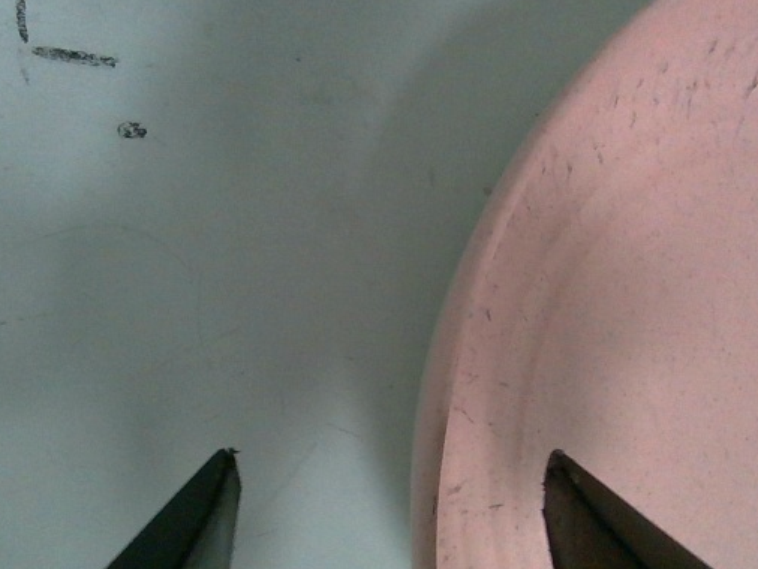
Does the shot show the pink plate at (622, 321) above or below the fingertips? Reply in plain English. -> In the shot, the pink plate at (622, 321) is above the fingertips.
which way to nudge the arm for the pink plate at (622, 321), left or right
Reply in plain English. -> To bring the tool in line with the pink plate at (622, 321), nudge it right.
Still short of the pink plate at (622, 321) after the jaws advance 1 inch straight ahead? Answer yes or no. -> yes
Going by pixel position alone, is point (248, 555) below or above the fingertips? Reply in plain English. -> In the image, point (248, 555) is below the fingertips.
